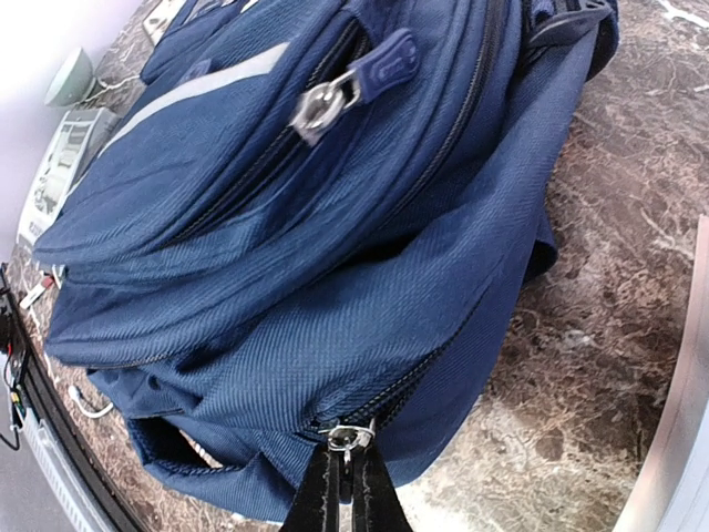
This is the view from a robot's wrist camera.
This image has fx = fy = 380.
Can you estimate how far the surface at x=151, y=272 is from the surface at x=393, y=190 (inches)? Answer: Somewhere around 2.4 inches.
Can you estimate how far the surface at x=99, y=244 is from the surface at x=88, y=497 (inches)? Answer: Somewhere around 15.1 inches.
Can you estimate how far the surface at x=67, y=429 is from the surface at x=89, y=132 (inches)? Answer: Somewhere around 14.1 inches.
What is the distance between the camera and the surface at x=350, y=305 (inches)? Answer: Its depth is about 3.1 inches.
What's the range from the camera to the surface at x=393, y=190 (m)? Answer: Maybe 0.084 meters.
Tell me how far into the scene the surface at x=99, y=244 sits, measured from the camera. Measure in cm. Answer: I'd say 8.4 centimeters.
